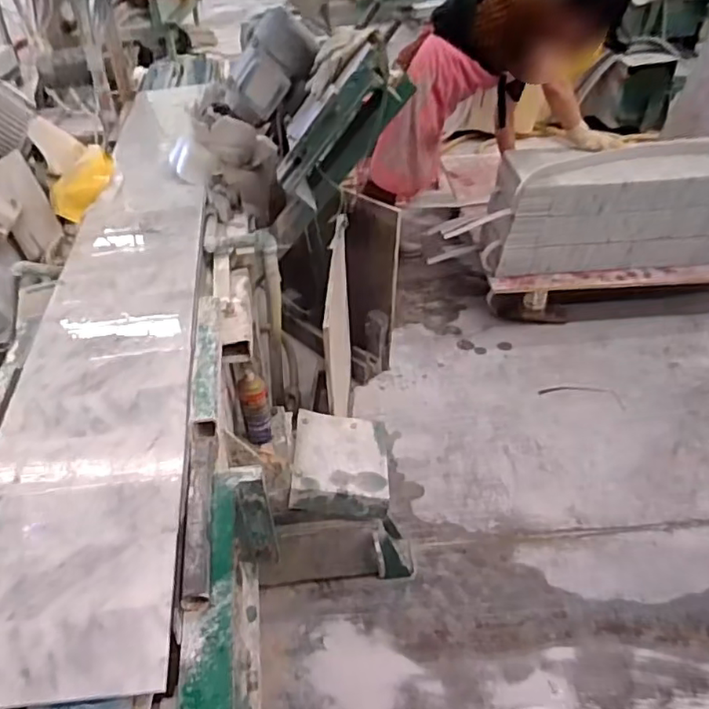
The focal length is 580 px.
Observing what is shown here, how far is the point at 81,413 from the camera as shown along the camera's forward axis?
2.907 ft

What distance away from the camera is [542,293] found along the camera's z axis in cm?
219.8

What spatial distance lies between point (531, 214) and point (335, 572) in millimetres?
1360

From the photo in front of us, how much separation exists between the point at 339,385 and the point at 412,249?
3.915ft

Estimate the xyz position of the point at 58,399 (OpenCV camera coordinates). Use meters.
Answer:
(-0.493, 0.076, 0.909)

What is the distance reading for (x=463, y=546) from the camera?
1.536 m

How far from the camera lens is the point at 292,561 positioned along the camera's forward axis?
130.6cm

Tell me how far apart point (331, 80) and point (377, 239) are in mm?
629

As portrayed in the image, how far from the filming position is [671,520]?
62.88 inches

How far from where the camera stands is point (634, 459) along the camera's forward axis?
171.5cm

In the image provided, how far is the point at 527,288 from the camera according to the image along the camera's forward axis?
7.112 feet

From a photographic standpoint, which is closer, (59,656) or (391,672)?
(59,656)

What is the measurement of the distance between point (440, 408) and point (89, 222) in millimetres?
1187

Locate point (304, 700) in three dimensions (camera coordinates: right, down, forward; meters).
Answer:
(-0.111, 0.783, 1.190)

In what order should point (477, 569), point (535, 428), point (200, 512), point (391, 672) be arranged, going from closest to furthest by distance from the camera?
point (200, 512), point (391, 672), point (477, 569), point (535, 428)

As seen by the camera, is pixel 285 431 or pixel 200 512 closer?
pixel 200 512

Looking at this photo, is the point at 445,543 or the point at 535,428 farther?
the point at 535,428

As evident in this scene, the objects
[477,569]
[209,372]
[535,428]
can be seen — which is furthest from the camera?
[535,428]

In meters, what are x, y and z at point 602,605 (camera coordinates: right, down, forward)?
(0.596, 0.616, 1.391)

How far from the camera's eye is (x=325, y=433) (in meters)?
1.373

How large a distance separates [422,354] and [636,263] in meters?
0.787

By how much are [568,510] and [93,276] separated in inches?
53.52

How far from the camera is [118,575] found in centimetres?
64.4
